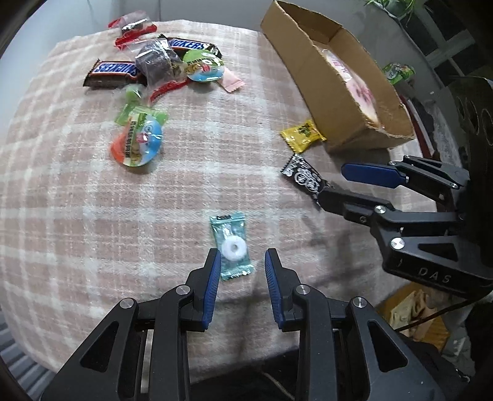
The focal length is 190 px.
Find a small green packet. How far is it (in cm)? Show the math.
Pixel: (228, 229)
Opposite edges: (226, 215), (238, 276)
Size in pixels = sqrt((238 - 226)^2 + (276 - 215)^2) = 62 px
Physical size: about 4.6 cm
Distance = focal length * physical size / size in pixels = 190 * 4.6 / 62 = 14.1 cm
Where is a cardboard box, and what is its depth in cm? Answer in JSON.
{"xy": [329, 109], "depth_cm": 16.1}
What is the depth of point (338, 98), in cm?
14.3
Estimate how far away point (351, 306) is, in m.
0.062
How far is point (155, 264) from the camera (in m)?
0.120
